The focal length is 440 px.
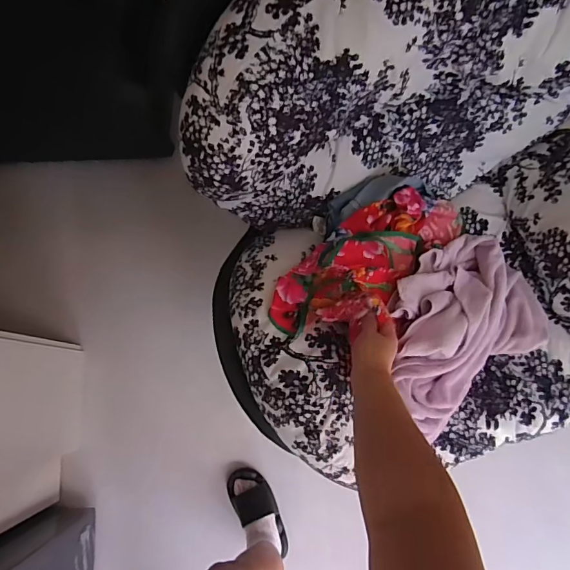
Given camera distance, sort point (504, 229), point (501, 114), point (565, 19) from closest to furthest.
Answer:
point (565, 19) → point (501, 114) → point (504, 229)

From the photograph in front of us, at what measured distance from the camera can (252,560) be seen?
928 mm

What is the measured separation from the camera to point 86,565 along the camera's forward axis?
113.6cm

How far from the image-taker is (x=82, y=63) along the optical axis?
1317mm

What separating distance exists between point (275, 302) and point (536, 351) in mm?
569

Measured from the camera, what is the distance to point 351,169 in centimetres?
85.3

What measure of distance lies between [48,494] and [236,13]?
123.2 centimetres

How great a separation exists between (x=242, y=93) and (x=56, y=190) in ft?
3.617

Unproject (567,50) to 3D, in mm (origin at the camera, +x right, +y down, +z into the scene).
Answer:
(476, -395, 735)

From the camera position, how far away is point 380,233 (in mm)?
809

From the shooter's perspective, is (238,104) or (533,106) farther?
(533,106)

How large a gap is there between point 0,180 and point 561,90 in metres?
1.584

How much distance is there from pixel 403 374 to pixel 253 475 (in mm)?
681

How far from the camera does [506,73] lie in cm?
76.0

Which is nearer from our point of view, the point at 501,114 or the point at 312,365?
the point at 312,365

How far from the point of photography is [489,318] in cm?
81.7

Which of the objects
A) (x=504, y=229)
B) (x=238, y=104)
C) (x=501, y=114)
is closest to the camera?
(x=238, y=104)

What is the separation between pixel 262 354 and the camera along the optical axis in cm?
76.6

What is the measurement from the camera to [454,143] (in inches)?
35.58

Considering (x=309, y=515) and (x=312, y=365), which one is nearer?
(x=312, y=365)

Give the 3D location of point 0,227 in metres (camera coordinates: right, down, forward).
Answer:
(-0.953, -0.194, 1.465)

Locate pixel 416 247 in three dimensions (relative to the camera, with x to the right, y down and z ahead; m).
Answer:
(0.249, -0.070, 0.825)

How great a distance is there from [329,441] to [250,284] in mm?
307
